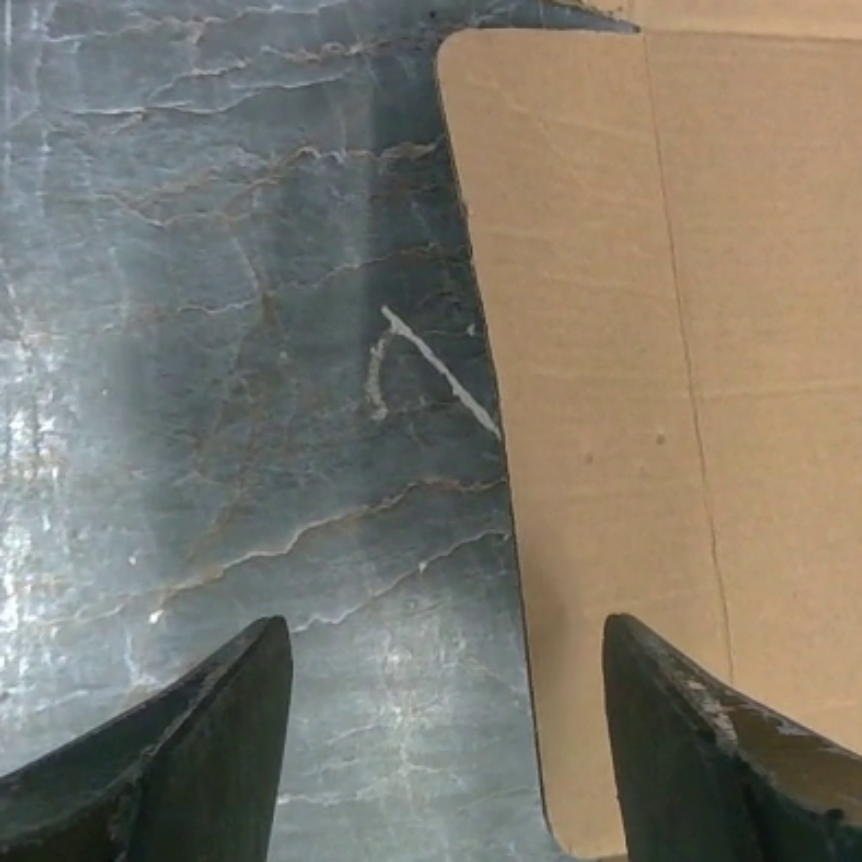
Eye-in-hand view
### Should the hand be moved left or right to match up with the box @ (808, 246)?
right

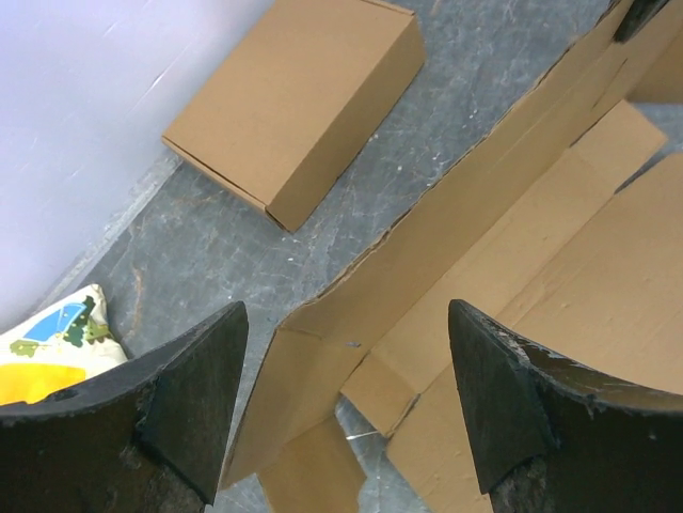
### Should the hand be moved left or right to match up with the cardboard @ (275, 125)?
left

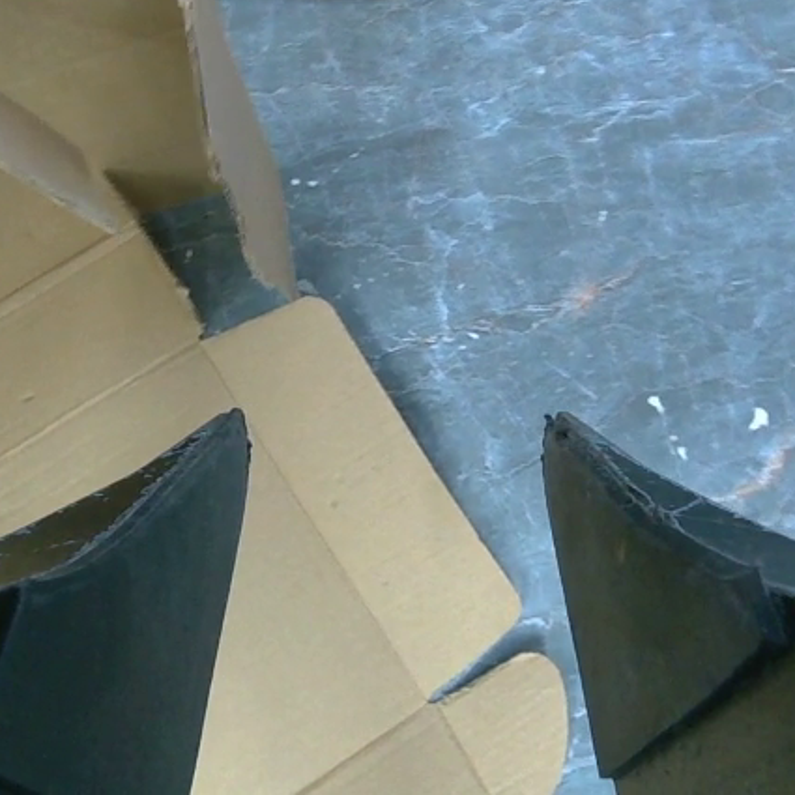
### Should the hand be moved left or right to match up with the box @ (10, 356)?
left

